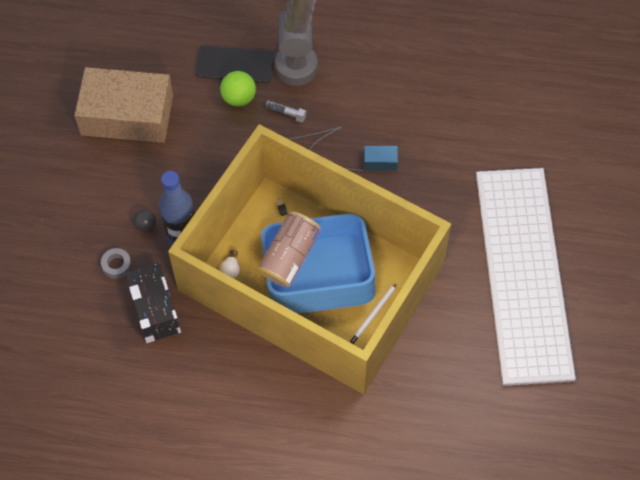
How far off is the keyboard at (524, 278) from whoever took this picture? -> 8.1 ft
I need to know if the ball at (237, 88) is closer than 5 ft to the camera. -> no
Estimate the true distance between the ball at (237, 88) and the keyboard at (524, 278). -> 2.2 ft
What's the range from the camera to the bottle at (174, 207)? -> 7.8 ft
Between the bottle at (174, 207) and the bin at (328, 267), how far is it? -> 1.0 ft
